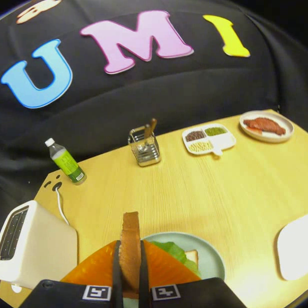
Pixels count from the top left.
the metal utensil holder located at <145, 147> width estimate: 79 millimetres
